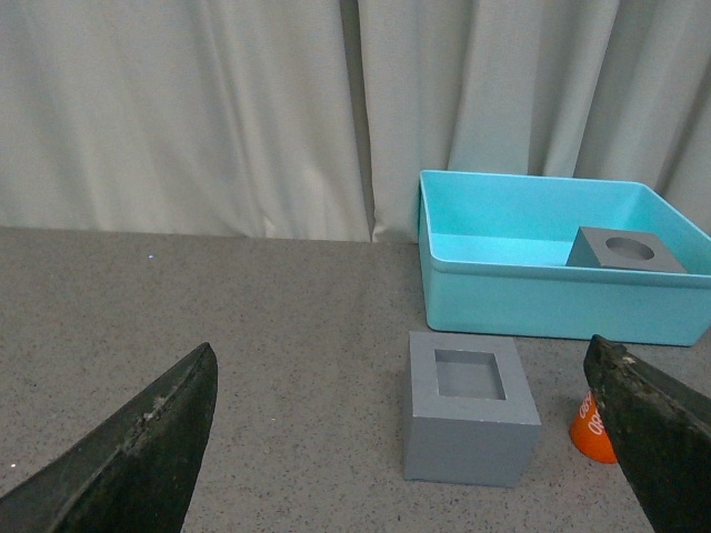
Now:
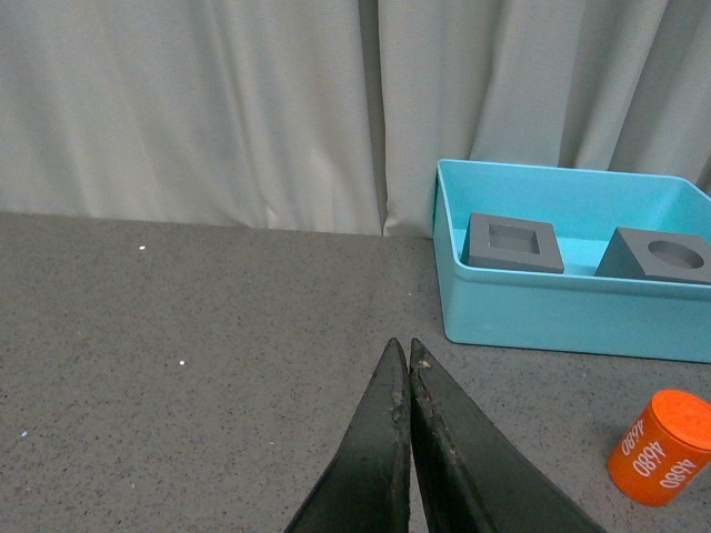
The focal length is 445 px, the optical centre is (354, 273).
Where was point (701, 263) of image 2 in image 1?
[652, 255]
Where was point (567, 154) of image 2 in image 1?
[534, 164]
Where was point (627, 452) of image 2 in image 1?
[583, 415]
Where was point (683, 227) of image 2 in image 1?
[642, 226]
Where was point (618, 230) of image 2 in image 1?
[580, 229]
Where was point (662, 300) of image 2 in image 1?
[615, 286]
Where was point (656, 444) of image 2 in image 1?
hidden
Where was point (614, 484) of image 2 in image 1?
[575, 446]
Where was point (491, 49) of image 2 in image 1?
[462, 72]
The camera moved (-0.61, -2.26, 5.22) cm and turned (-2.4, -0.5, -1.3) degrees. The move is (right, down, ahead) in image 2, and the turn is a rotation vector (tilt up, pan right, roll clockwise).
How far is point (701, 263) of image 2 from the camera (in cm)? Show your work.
In image 1: (652, 255)
Lens distortion: small
Corrected for the turn = (652, 255) rotated by (2.4, 0.5, 1.3) degrees = (659, 243)
Shift in x = 659 - 701 = -42 px
Pixels from centre = 659 - 354 = 305 px
Depth = (focal length · move right - pixels from centre · move ahead) / shift = (445 · (-0.61) - 305 · 5.22) / (-42) = (-271.45 - 1592.1) / (-42) = -1863.55 / (-42) = 44.4 cm
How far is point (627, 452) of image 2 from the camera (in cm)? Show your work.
In image 1: (583, 415)
Lens distortion: small
Corrected for the turn = (583, 415) rotated by (2.4, 0.5, 1.3) degrees = (582, 400)
Shift in y = 400 - 452 = -52 px
Pixels from centre = 400 - 273 = 127 px
Depth = (focal length · move down - pixels from centre · move ahead) / shift = (445 · (-2.26) - 127 · 5.22) / (-52) = (-1005.7 - 662.94) / (-52) = -1668.64 / (-52) = 32.1 cm
